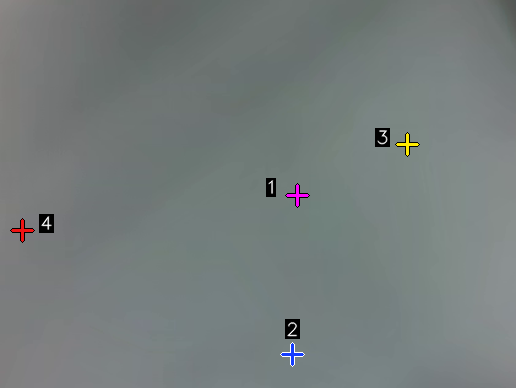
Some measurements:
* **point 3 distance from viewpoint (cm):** 22.5
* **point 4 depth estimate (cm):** 23.8
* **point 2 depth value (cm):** 21.1
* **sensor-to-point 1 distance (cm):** 22.6
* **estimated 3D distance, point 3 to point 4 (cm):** 12.2
